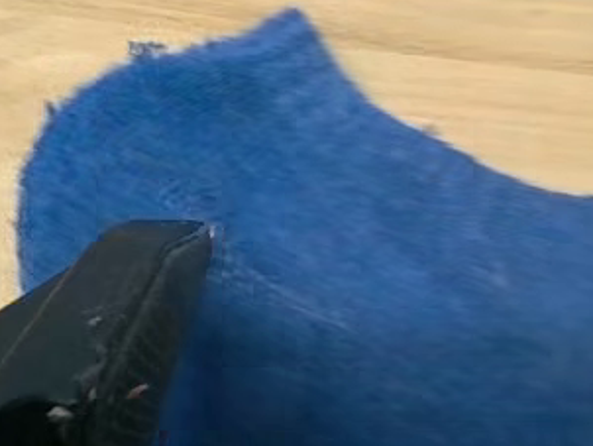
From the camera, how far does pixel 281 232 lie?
0.122m

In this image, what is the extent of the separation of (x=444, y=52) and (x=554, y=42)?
24 mm

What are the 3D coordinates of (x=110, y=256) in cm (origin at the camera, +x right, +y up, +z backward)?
(-1.9, -0.4, -8.4)

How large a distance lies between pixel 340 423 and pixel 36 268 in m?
0.051

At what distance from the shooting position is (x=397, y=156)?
13.3 cm

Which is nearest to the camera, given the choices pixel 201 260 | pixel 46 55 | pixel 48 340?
pixel 48 340

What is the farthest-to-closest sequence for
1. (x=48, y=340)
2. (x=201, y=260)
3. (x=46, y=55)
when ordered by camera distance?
(x=46, y=55), (x=201, y=260), (x=48, y=340)

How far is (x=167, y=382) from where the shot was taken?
3.32 inches

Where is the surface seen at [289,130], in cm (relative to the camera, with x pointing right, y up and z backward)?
(-0.1, 1.5, -13.2)

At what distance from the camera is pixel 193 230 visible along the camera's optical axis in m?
0.097

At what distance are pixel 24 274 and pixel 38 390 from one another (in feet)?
0.189

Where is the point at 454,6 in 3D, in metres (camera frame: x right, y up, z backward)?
(0.032, 0.044, -0.157)

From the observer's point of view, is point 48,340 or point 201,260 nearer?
point 48,340

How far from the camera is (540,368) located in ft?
0.364

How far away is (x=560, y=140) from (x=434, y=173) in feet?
0.098

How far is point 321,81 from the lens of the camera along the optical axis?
0.455 feet

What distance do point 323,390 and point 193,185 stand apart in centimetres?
3.9

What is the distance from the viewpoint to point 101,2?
15.0 centimetres

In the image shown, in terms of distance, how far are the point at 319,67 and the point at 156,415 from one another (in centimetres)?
7.9

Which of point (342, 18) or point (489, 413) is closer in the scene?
point (489, 413)

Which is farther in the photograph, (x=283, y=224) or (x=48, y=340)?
(x=283, y=224)

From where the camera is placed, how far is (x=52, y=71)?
0.462 feet

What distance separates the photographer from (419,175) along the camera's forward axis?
131mm
